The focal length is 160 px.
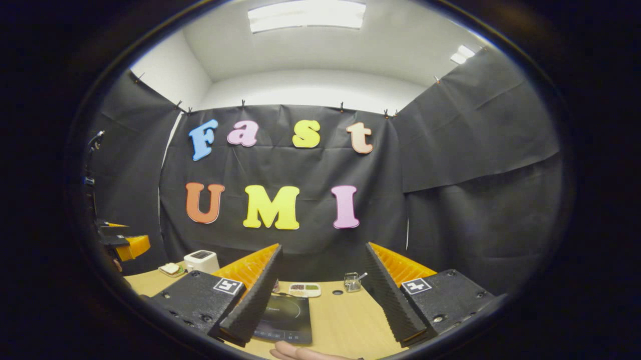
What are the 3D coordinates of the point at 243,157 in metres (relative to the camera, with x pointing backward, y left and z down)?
(-1.044, 0.562, -0.217)

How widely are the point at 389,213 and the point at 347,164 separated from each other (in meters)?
0.491

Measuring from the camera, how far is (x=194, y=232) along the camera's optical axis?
79.0cm

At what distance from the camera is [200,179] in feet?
2.997

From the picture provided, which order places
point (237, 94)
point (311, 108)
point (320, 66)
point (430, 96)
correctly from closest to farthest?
1. point (430, 96)
2. point (311, 108)
3. point (237, 94)
4. point (320, 66)

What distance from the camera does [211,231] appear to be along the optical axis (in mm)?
838

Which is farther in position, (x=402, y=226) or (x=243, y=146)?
(x=243, y=146)

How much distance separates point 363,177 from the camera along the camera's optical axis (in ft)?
3.502

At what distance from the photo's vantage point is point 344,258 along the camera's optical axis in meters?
0.926

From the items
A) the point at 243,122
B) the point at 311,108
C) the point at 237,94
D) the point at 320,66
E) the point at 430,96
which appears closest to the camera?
the point at 430,96

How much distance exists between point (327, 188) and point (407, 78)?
10.331ft

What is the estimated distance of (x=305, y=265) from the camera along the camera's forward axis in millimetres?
896

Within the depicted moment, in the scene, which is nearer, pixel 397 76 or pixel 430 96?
pixel 430 96

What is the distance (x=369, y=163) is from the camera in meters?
1.102

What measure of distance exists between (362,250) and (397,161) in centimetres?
76.7

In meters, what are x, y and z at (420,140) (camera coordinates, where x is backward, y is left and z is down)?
(-0.916, -0.681, -0.341)

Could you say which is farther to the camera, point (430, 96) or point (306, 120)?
point (306, 120)

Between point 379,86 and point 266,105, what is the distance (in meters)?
1.958

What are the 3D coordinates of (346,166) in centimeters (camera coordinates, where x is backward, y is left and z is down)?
(-110.4, -17.5, -13.5)

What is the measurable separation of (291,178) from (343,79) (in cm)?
213.3

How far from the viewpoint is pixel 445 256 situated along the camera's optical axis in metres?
0.587

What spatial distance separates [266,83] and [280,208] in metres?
2.267

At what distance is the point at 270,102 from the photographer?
4.139 ft
